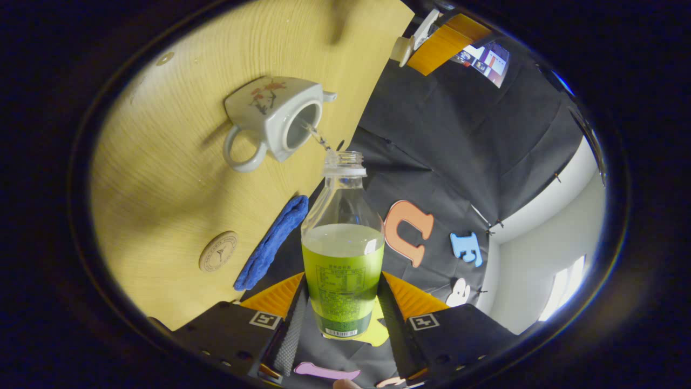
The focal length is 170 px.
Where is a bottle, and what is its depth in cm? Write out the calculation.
Pixel: (341, 228)
Edge pixels: (302, 248), (383, 242)
Apparent size = sqrt((383 - 302)^2 + (248 - 242)^2) = 81 px
Actual size ≈ 5.6 cm
Depth = focal length * actual size / apparent size = 170 * 5.6 / 81 = 11.8 cm
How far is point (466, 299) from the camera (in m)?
0.781
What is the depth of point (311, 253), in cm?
10.7
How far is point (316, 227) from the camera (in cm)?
11.1
